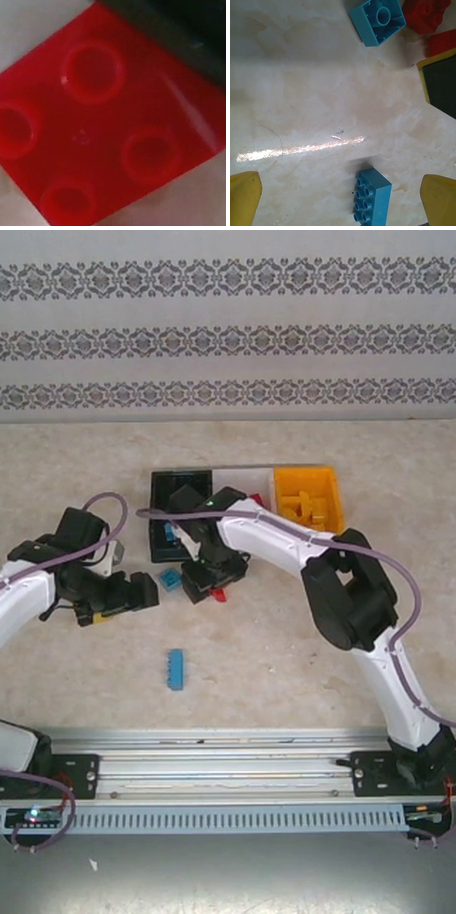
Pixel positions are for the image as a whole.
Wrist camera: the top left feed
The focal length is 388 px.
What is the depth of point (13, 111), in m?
0.06
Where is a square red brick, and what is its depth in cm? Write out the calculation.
Pixel: (102, 131)
Edges: (47, 39), (160, 186)
Span in pixels = sqrt((160 - 47)^2 + (186 - 39)^2) = 185 px
True span: about 3.1 cm
Depth = focal length * true span / span in pixels = 388 * 3.1 / 185 = 6.5 cm
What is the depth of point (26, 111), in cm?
6.3
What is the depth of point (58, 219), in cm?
7.1
